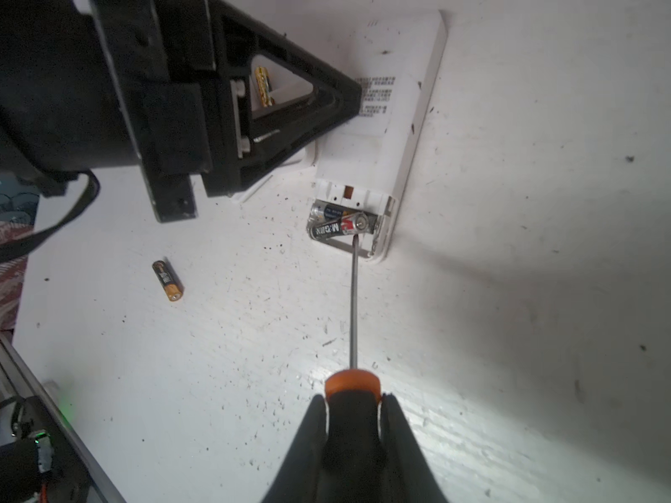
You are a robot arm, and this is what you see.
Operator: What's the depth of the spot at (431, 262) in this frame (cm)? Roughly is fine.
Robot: about 14 cm
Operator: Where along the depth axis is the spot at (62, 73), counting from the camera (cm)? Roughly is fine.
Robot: about 9 cm
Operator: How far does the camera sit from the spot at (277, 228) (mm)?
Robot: about 204 mm
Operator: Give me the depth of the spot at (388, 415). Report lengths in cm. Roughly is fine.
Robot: about 8 cm
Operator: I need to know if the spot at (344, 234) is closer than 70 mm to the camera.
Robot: no
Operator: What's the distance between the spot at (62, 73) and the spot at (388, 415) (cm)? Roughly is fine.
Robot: about 14 cm
